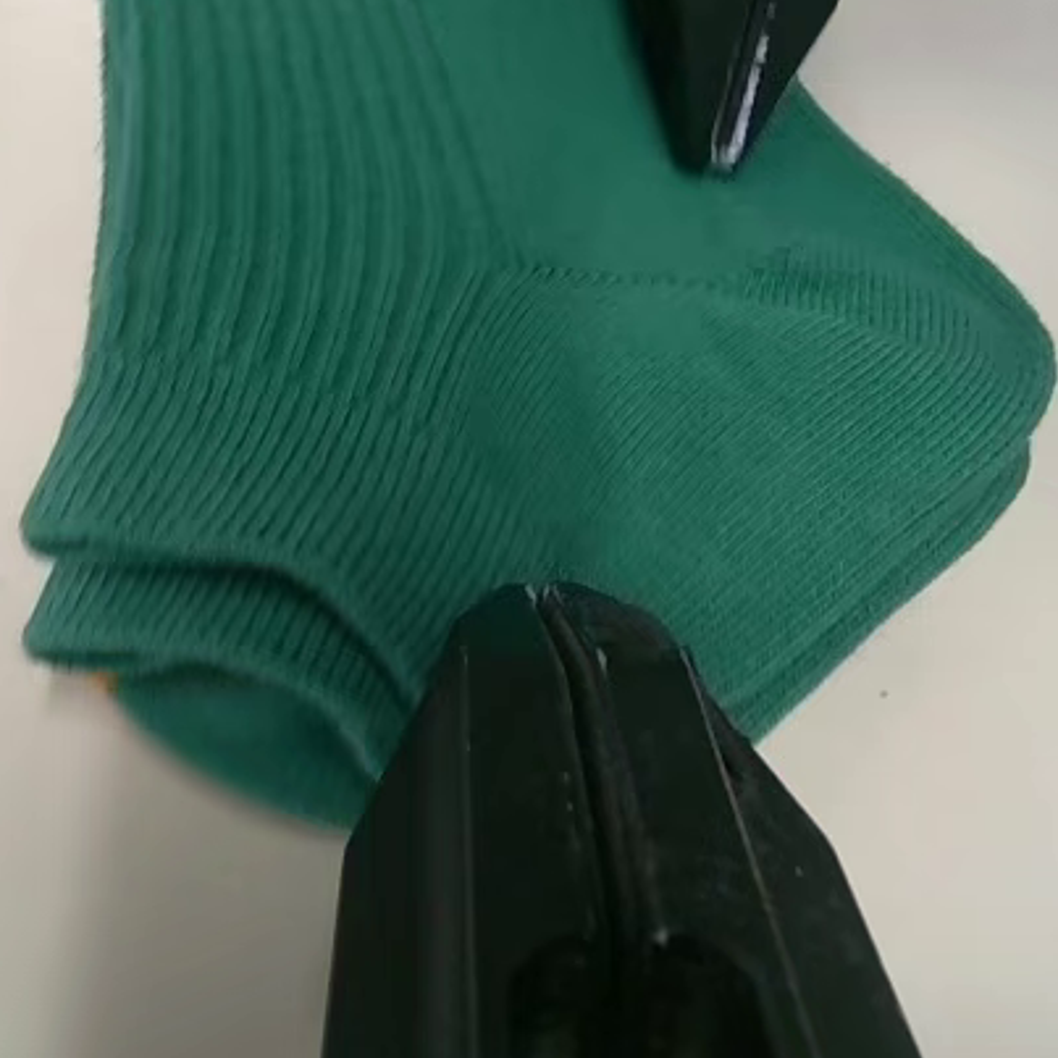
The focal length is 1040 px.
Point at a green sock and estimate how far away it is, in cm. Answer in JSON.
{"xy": [434, 347], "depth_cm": 10.5}
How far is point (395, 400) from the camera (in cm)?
10.2
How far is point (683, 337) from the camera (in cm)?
11.1
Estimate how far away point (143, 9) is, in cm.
12.1
